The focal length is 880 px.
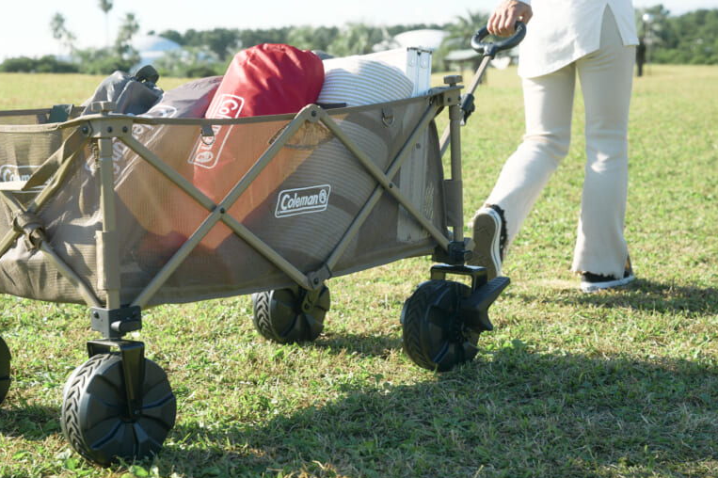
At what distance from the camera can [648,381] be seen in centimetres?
367

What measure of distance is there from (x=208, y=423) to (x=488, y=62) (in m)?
2.26

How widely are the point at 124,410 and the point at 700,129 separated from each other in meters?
13.8

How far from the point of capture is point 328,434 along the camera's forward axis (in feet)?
10.2

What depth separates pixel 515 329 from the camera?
4.39 meters

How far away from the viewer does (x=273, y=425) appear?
10.5ft

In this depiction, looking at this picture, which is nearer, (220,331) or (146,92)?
(146,92)

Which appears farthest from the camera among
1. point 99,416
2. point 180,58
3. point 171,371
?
point 180,58

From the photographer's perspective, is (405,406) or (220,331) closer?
(405,406)

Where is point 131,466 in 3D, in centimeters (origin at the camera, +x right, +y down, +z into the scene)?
(-73, 72, 277)

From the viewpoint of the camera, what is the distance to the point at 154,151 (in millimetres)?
2813

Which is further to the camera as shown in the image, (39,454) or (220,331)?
(220,331)

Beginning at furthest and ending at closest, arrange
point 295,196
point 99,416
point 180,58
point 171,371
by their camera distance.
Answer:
point 180,58, point 171,371, point 295,196, point 99,416

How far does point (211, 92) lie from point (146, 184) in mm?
623

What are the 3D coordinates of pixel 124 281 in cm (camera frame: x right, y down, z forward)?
(-75, 14, 279)

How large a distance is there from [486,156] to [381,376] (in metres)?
8.14

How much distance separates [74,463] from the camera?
2.83 m

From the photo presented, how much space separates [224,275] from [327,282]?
2.17m

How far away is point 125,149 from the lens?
276 centimetres

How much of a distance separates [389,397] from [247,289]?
78 centimetres

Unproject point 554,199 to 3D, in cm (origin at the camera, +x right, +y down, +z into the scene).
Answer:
(187, -37, 850)

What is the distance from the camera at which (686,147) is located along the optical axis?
491 inches

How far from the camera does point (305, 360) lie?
12.9 feet
